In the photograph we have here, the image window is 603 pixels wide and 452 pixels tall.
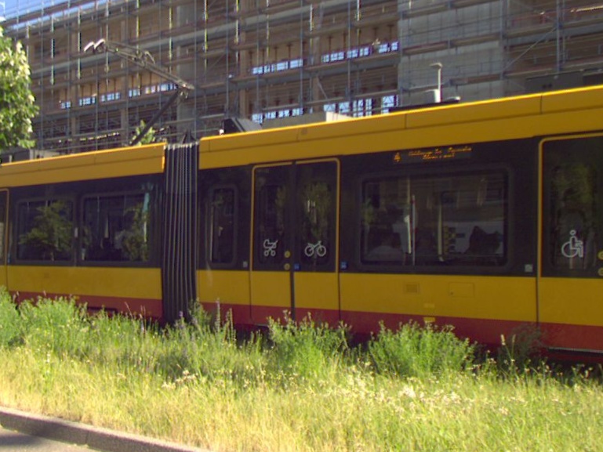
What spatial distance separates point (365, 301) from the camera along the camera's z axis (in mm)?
10923

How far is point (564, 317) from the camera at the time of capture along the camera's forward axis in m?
9.56

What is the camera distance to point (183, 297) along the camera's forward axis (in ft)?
41.5

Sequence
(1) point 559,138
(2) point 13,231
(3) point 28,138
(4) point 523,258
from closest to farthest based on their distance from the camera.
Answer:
(1) point 559,138, (4) point 523,258, (3) point 28,138, (2) point 13,231

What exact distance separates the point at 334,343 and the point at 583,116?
3797mm

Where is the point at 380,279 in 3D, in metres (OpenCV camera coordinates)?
(1.00, 0.69, 10.79)

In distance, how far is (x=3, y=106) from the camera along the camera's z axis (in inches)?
449

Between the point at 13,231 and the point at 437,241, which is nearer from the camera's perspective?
the point at 437,241

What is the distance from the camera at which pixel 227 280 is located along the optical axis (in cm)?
1213

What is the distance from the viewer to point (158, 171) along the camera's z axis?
13288 millimetres

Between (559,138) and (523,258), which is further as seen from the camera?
(523,258)

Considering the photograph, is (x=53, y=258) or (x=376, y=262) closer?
(x=376, y=262)

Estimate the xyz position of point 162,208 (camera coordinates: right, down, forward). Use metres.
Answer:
(-2.39, -0.29, 13.35)

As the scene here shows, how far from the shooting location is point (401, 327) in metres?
10.6

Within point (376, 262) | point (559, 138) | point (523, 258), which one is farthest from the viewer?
point (376, 262)

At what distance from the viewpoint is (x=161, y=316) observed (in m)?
12.9

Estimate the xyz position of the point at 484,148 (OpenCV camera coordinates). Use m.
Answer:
(2.16, -0.92, 10.20)

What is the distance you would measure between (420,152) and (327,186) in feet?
4.56

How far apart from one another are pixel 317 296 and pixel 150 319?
3.45 metres

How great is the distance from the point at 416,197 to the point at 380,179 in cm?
77

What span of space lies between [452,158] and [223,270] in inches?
150

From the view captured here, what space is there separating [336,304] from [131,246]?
164 inches

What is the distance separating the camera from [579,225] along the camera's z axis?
1026 centimetres
